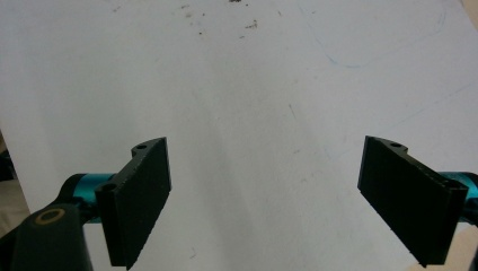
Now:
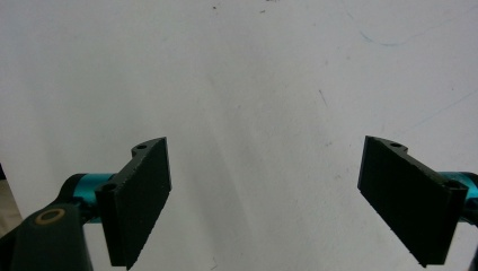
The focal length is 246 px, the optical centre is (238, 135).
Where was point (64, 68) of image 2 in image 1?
[70, 83]
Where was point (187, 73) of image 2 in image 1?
[175, 89]
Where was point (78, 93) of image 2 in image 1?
[81, 104]
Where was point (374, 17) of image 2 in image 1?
[339, 43]
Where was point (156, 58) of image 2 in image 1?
[148, 75]
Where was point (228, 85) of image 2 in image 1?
[210, 99]
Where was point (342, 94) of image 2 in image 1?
[309, 108]
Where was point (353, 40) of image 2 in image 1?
[320, 62]
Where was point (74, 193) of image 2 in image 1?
on the gripper
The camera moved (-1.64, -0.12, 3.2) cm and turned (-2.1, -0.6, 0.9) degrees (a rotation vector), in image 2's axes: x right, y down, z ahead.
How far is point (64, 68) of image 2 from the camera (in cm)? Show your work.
Match in image 1: (70, 83)
Lens distortion: small
With the camera's turn undone = (70, 83) rotated by (2.1, 0.6, -0.9) degrees = (72, 77)
Shift in y = 77 − 68 = 9 px, too small to triangulate
Depth ≈ 18.1 cm
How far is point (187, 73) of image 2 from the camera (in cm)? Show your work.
Match in image 1: (175, 89)
Lens distortion: small
With the camera's turn undone = (175, 89) rotated by (2.1, 0.6, -0.9) degrees = (176, 81)
Shift in x = 176 − 187 = -11 px
Pixels from centre = 176 − 238 = -62 px
Depth = (focal length × move right − pixels from centre × move ahead) ÷ shift = (246 × (-1.64) − (-62) × 3.2) ÷ (-11) = (-403.44 − (-198.4)) ÷ (-11) = -205.04 ÷ (-11) = 18.6 cm
